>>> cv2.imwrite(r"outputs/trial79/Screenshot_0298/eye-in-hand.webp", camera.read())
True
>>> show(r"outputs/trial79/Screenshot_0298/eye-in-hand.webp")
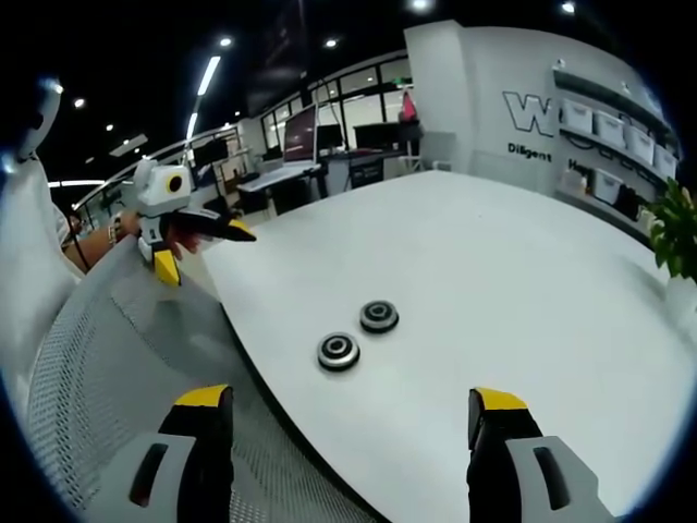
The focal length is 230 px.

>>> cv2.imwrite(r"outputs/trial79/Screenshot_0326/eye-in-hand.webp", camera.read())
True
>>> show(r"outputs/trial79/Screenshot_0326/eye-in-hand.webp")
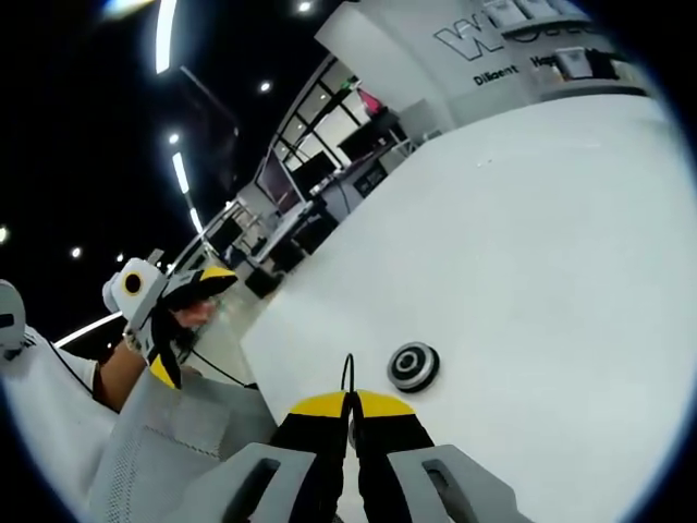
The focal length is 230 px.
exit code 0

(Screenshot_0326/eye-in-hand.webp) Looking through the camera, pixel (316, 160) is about 100.9in away.
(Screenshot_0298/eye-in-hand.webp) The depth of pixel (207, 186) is 119.3in.
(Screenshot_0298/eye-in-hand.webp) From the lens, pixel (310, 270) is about 15.0in away.
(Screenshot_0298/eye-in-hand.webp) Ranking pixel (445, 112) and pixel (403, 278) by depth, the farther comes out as pixel (445, 112).
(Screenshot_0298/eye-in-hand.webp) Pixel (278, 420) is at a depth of 7.2in.
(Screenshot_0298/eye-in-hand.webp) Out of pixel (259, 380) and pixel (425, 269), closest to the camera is pixel (259, 380).
